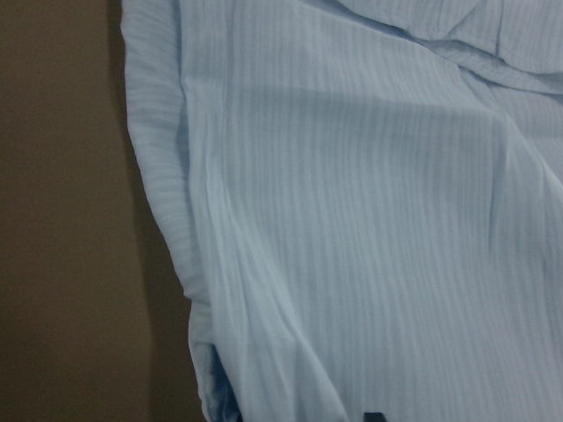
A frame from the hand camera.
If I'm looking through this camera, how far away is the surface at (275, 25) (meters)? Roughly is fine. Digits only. 0.21
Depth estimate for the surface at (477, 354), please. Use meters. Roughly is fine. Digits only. 0.19
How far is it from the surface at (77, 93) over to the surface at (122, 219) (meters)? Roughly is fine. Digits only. 0.06
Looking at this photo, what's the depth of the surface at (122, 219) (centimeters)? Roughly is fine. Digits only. 17
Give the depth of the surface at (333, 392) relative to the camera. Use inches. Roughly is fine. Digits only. 7
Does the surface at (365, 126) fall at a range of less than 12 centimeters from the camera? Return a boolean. false
